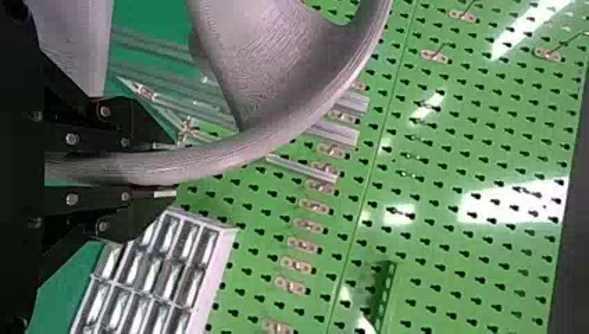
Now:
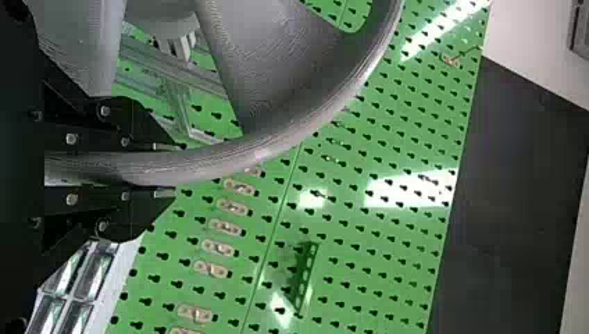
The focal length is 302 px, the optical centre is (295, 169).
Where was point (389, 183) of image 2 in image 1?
[477, 197]
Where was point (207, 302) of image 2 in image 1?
[288, 318]
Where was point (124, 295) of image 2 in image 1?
[215, 305]
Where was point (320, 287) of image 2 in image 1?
[401, 310]
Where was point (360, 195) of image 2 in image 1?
[443, 211]
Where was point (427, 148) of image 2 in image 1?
[523, 156]
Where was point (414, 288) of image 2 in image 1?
[519, 319]
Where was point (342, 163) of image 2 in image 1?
[420, 178]
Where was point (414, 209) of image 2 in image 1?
[511, 226]
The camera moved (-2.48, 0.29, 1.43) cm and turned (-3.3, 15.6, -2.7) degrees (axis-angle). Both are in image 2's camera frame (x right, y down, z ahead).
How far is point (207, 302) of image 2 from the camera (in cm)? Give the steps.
In image 1: (288, 318)
Lens distortion: small
Corrected for the turn = (288, 318) rotated by (3.3, -15.6, 2.7) degrees = (198, 301)
Disparity in x = 198 - 207 = -9 px, too small to triangulate
Depth: about 68.1 cm
